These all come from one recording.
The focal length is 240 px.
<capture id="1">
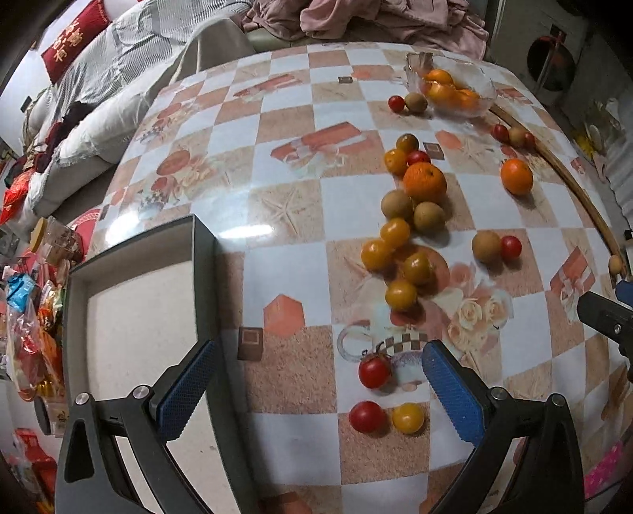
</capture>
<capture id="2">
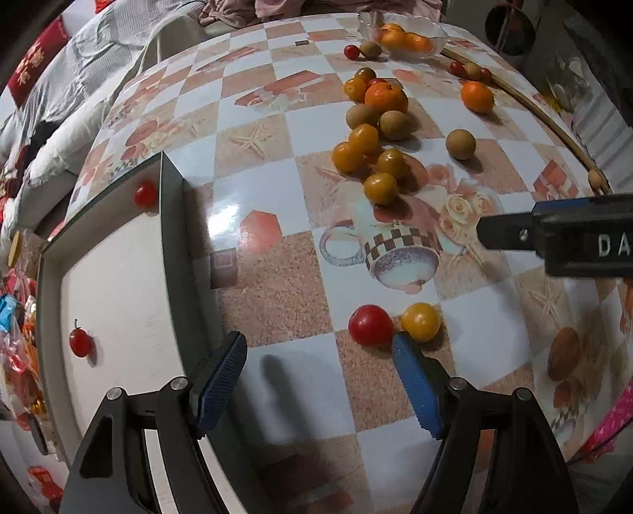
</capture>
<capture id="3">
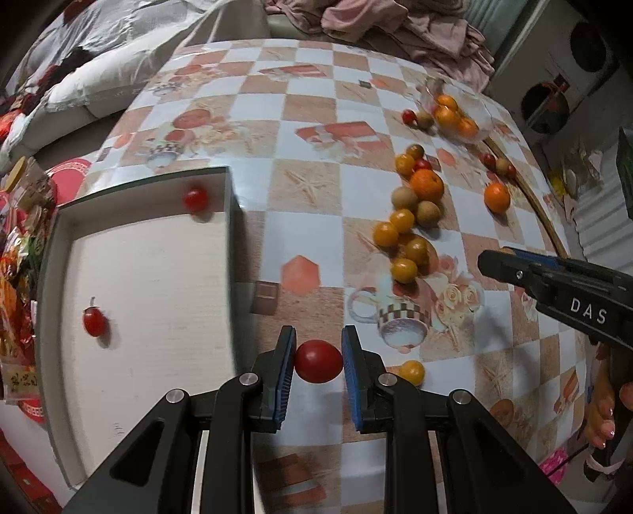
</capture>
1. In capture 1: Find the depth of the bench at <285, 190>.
~208 millimetres
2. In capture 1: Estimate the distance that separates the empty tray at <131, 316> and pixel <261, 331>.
~139 millimetres
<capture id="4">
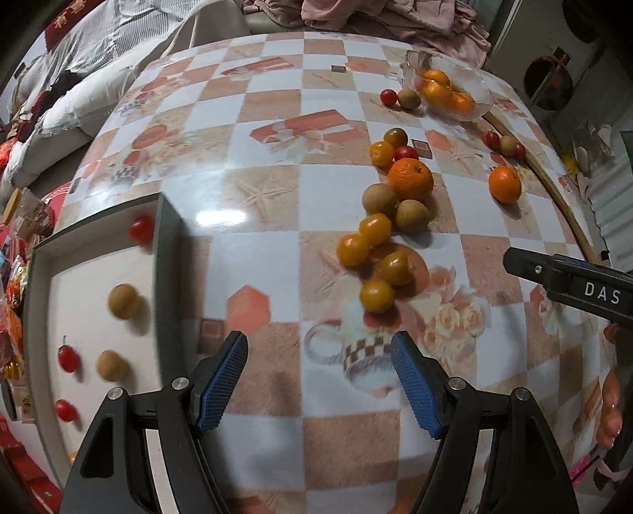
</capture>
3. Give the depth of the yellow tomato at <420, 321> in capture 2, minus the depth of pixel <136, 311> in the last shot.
-22 millimetres
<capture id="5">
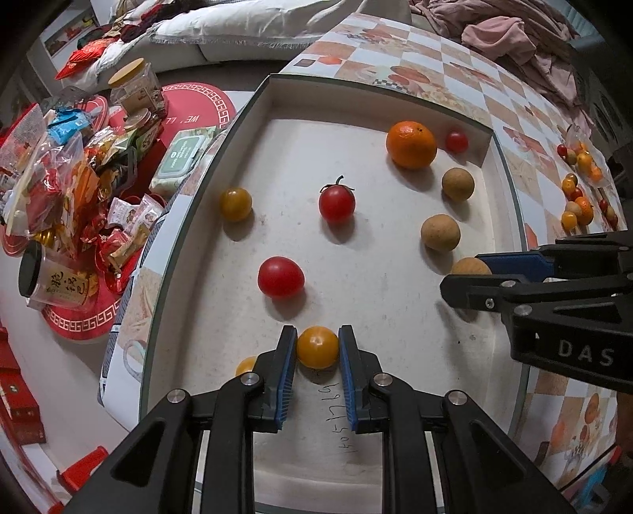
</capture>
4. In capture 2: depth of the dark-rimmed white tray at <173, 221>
~138 millimetres
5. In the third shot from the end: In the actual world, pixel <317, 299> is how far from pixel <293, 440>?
~112 millimetres
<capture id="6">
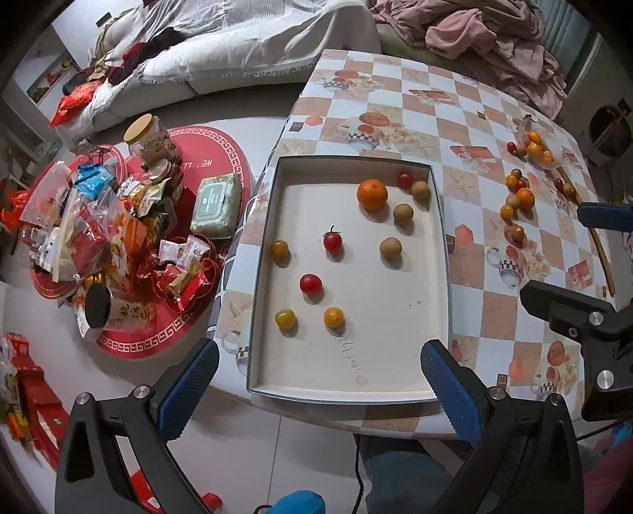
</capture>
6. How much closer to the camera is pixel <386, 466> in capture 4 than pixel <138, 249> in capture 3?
47 millimetres
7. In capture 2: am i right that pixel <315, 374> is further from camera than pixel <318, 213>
no
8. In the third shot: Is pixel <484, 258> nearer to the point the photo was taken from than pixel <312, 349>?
no
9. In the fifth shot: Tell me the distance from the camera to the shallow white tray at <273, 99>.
~176 millimetres
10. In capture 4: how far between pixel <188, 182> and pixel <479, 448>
~336 millimetres
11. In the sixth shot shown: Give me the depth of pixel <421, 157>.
~328 millimetres
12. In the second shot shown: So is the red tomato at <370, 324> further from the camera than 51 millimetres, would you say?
yes
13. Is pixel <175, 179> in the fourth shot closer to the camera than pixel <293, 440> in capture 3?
no
